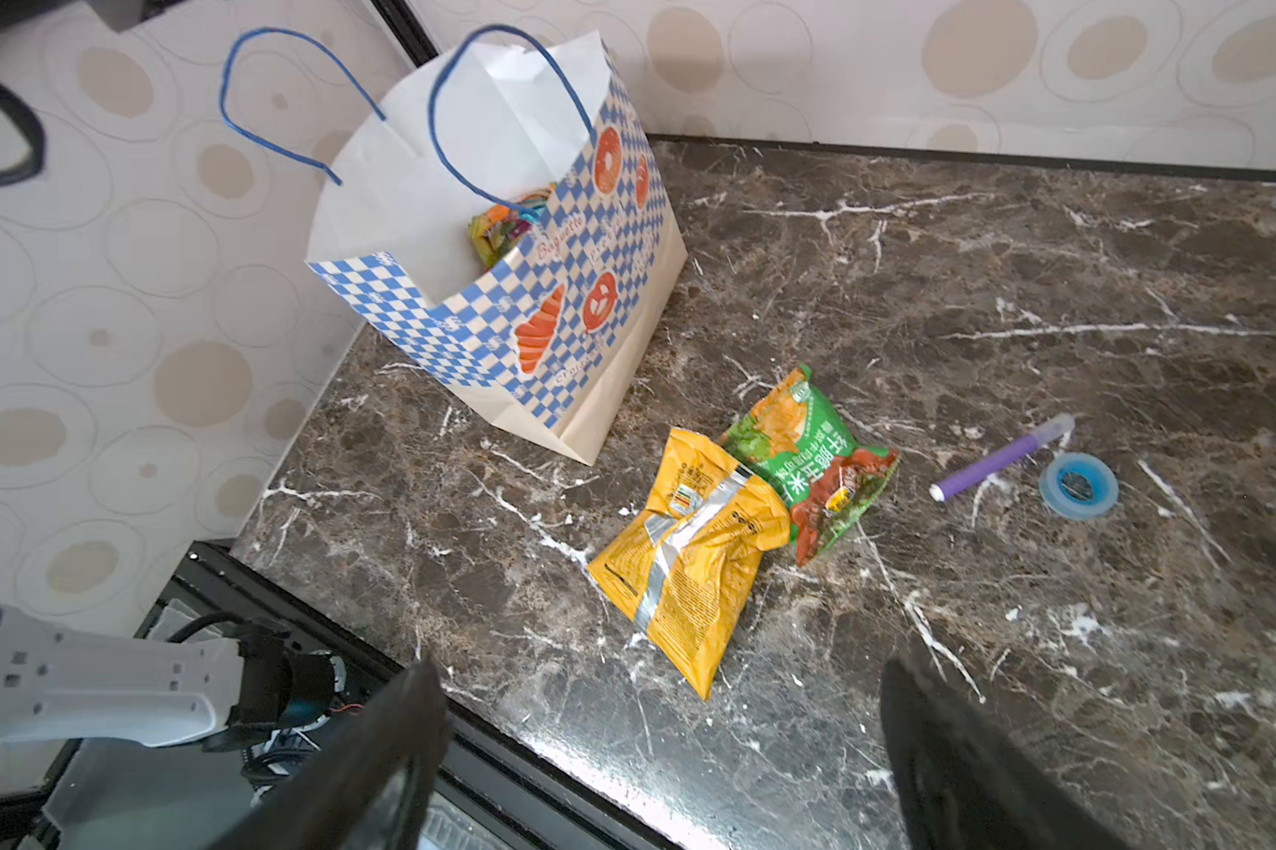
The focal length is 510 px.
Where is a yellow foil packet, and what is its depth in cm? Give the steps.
Location: (674, 572)
Edges: (646, 635), (747, 470)
Size in pixels = sqrt((747 - 646)^2 + (635 - 470)^2) = 193 px
Physical size ≈ 16.4 cm
Depth = focal length * physical size / size in pixels = 510 * 16.4 / 193 = 43.3 cm
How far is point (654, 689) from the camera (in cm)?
46.4
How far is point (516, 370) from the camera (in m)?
0.41
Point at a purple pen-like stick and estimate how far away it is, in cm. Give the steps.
Location: (1060, 426)
Edges: (931, 496), (1074, 418)
Size in pixels = sqrt((1074 - 931)^2 + (496 - 418)^2) = 163 px
Physical size ≈ 13.9 cm
Depth = focal length * physical size / size in pixels = 510 * 13.9 / 163 = 43.5 cm
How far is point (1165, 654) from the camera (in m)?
0.38
